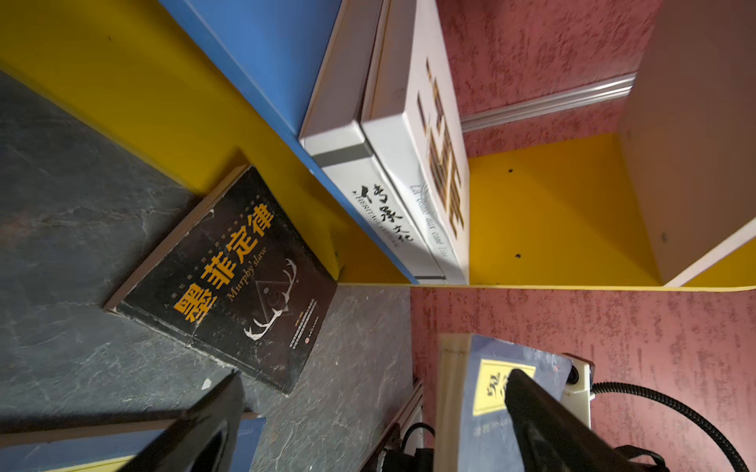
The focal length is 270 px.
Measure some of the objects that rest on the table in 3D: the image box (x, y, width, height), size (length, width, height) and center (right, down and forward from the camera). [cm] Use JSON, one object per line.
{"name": "black book", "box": [105, 166, 231, 229], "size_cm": [20.4, 14.0, 3.8], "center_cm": [-12.4, 5.4, 28.3]}

